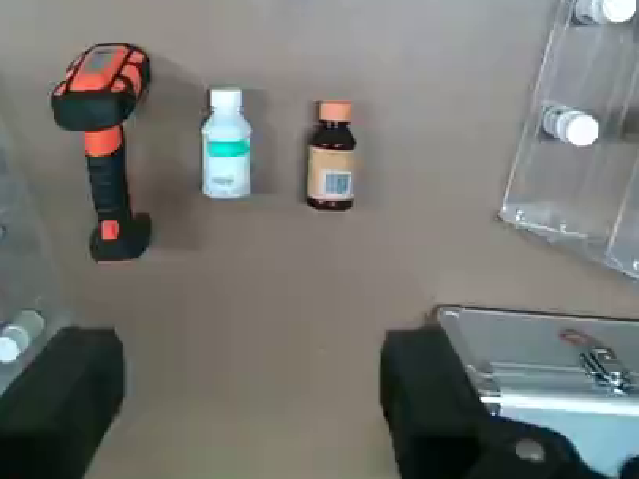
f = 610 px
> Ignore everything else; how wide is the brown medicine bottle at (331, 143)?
4.0 centimetres
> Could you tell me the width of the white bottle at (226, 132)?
4.3 centimetres
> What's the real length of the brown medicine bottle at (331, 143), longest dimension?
9.8 centimetres
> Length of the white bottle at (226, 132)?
9.9 centimetres
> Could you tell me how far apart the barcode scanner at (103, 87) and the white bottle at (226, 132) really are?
11.4 centimetres
